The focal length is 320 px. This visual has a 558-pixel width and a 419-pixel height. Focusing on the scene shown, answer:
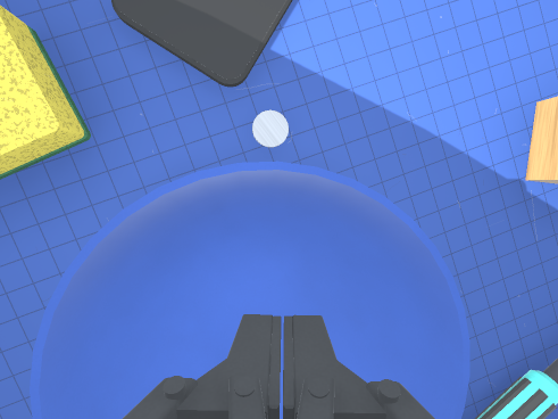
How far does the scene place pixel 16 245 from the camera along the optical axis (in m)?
0.163

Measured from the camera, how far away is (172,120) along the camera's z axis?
0.167 metres

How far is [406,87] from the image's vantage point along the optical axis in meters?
0.180

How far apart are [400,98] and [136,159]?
0.489ft

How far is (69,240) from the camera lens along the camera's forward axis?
0.166 metres

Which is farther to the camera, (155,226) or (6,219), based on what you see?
(6,219)

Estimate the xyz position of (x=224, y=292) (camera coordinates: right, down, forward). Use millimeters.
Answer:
(-29, 45, 173)

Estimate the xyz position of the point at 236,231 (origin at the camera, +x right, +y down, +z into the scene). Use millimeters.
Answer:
(-22, 11, 164)

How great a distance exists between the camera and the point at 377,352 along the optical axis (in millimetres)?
167

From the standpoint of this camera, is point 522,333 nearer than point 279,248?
No

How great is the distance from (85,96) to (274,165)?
0.377 ft

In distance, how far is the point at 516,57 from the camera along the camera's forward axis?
0.610 ft

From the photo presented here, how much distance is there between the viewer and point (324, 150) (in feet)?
0.582

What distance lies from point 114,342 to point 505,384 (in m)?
0.232

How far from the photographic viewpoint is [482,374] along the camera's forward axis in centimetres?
20.0

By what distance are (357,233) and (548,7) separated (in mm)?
182

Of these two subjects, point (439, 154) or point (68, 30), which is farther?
point (439, 154)
